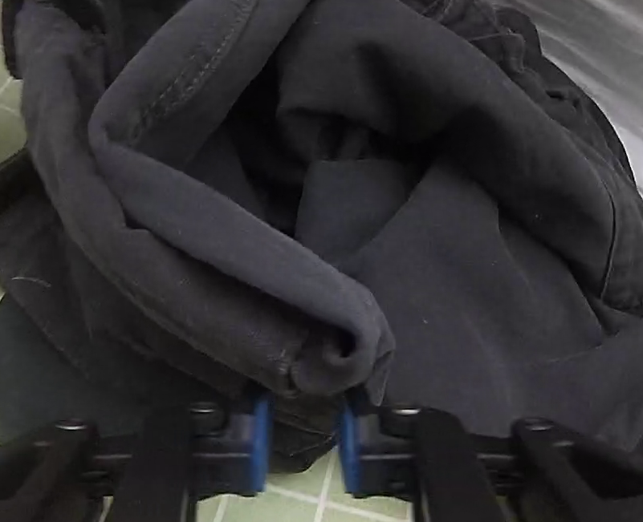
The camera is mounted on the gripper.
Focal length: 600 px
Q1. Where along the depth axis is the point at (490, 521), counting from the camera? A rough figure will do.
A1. 0.07 metres

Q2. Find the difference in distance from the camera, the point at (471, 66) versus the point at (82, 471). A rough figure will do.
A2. 0.12 metres

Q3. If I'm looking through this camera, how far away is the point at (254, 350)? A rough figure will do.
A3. 0.12 metres

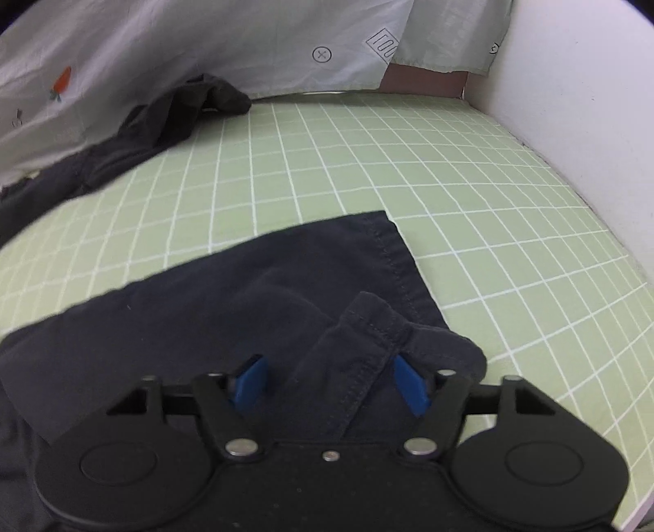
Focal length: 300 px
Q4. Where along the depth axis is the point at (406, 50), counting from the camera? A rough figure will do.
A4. 0.32 metres

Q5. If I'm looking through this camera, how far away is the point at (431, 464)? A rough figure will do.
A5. 0.05 metres

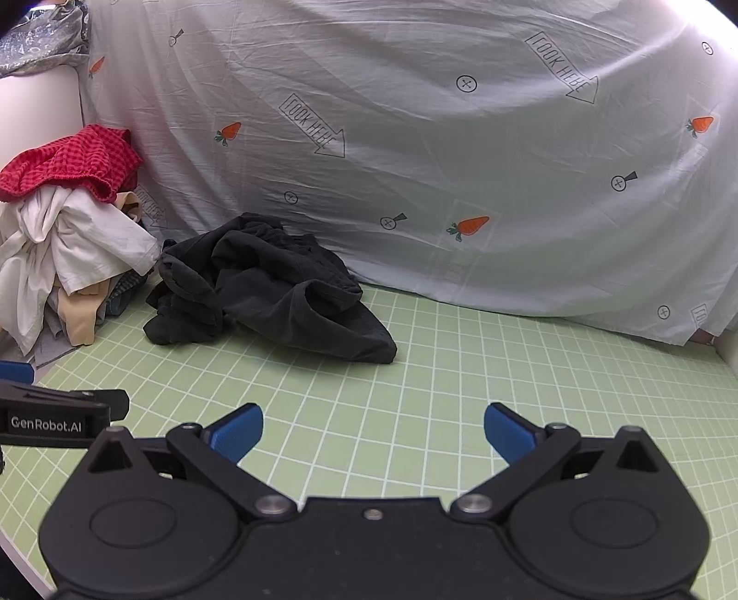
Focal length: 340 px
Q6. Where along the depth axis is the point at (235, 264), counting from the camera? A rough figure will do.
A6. 0.51 metres

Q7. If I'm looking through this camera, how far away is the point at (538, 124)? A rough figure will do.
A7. 0.39 metres

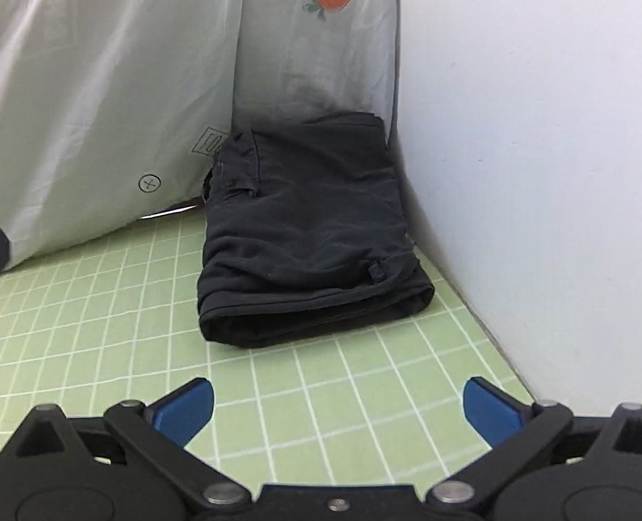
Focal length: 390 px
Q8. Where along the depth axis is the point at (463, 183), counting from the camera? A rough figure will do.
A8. 0.32 metres

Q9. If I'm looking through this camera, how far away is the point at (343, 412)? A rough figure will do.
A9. 0.26 metres

